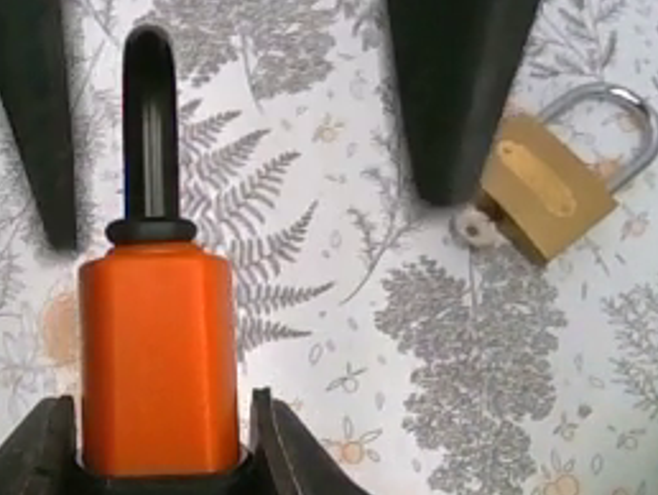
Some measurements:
Is the point at [42, 422] at less than 0.07 m from the camera? Format: JSON
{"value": false}
Depth to the point at [154, 80], please. [m] Format: JSON
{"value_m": 0.126}
Need depth of the point at [643, 386] from the camera. [m] Format: JSON
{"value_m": 0.485}
Which is the more faraway one, the point at [144, 258] or the point at [519, 187]? Format: JSON
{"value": "point at [519, 187]"}
